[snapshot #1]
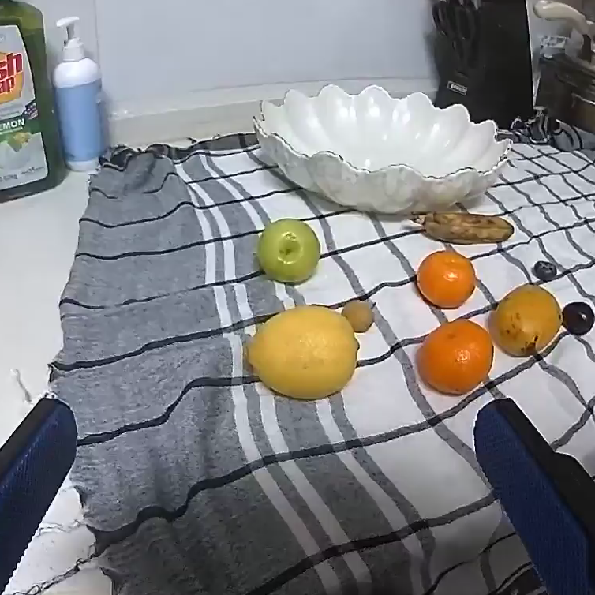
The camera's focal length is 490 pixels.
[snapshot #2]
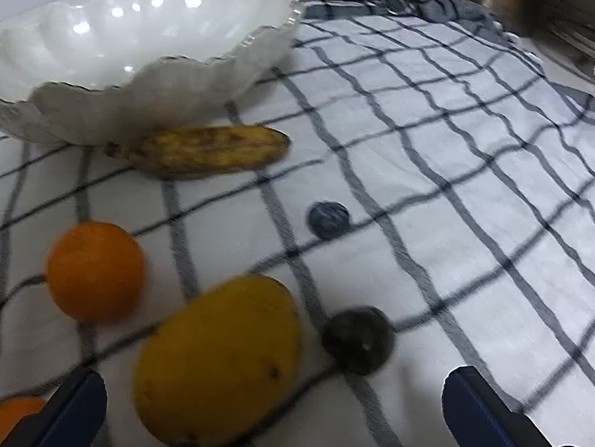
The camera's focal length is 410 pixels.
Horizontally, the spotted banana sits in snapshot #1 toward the right.
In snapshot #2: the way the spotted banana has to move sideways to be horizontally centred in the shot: right.
